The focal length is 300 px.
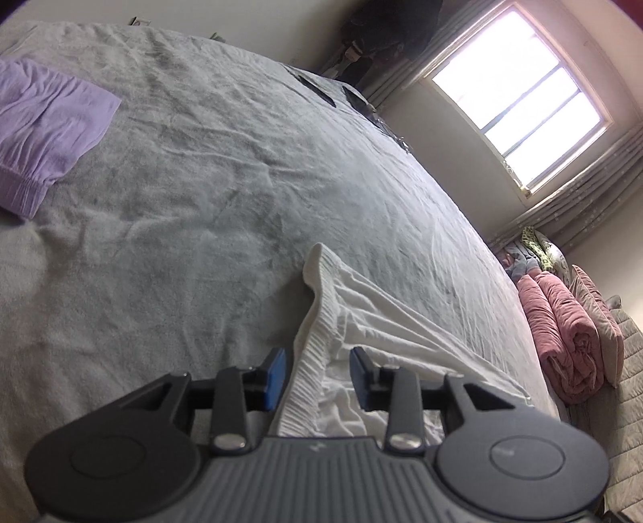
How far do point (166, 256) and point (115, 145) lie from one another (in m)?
0.12

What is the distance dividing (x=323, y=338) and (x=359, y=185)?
1.157 ft

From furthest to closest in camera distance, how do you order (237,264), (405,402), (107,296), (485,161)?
(485,161), (237,264), (107,296), (405,402)

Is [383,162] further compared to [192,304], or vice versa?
[383,162]

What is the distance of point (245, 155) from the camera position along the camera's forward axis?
1.035 ft

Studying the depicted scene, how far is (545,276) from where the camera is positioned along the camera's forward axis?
4.167ft

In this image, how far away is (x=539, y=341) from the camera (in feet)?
3.31

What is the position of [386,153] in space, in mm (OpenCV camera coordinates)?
(230, -430, 907)

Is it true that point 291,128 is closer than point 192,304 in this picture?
No

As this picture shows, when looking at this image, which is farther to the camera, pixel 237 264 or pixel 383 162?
pixel 383 162

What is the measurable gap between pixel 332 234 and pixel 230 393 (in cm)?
26.5

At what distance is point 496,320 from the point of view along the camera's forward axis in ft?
2.32

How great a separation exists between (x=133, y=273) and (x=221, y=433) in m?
0.13

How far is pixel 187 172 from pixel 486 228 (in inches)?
101.66

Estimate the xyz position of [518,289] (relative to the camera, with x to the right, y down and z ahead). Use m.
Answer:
(1.101, 0.031, 1.377)

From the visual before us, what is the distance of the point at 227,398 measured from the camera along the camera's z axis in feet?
0.27

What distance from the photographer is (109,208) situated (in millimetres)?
165

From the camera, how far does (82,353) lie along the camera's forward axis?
0.355 ft

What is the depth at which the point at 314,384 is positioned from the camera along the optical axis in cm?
19.0

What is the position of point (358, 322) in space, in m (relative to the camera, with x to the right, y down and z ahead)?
(0.037, 0.033, 0.261)

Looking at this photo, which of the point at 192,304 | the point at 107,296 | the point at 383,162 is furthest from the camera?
the point at 383,162

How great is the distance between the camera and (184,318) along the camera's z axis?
0.17 metres

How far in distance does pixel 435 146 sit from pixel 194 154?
239.6 centimetres
